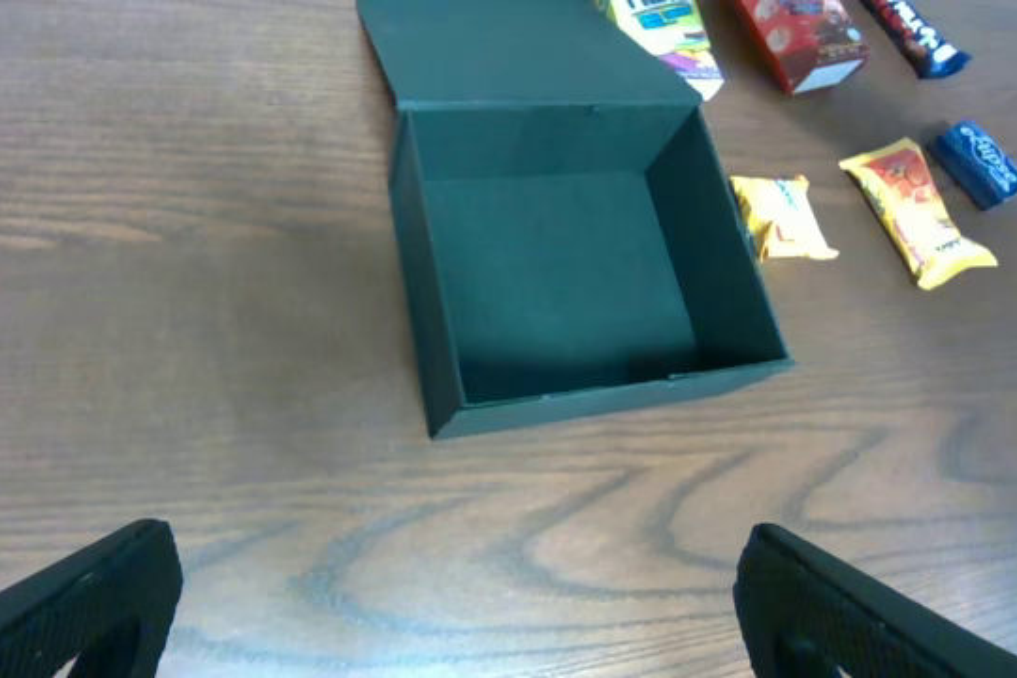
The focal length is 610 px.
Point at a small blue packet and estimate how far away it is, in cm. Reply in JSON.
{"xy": [982, 161], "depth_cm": 51.2}
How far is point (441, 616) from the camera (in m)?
0.340
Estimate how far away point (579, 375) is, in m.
0.401
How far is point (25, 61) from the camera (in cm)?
40.4
